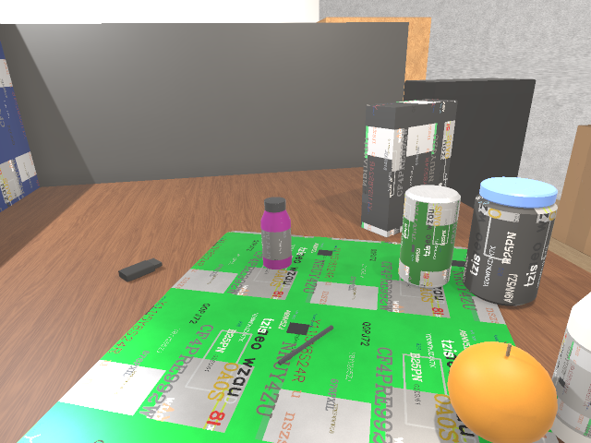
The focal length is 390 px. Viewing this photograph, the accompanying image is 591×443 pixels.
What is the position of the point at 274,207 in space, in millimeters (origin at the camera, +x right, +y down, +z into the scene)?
(-28, -20, 530)

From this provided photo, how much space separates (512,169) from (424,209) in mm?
1277

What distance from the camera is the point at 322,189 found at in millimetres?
927

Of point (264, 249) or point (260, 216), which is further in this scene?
point (260, 216)

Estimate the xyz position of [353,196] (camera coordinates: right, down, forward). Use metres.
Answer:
(0.130, -0.057, 0.876)

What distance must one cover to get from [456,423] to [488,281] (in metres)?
0.20

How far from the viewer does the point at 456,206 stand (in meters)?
0.47

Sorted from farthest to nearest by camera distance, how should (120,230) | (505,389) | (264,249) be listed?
(120,230) → (264,249) → (505,389)

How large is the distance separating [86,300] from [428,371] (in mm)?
415

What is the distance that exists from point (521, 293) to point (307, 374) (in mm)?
269

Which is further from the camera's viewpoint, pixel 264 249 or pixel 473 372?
pixel 264 249

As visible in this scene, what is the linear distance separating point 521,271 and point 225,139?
79.2 centimetres

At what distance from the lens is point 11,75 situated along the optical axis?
35.51 inches

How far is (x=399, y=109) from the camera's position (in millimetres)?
586

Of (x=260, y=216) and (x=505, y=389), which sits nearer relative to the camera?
(x=505, y=389)

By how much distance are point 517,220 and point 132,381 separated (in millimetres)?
423

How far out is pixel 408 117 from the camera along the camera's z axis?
1.981 feet

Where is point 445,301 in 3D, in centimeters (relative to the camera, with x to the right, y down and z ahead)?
(18.3, 9.7, 47.4)

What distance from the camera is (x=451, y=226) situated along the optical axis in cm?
47.1

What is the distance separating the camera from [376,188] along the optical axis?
0.65m

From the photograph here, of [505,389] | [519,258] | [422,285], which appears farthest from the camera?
[422,285]

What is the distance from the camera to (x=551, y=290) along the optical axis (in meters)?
0.49

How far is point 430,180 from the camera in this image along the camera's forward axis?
688 millimetres
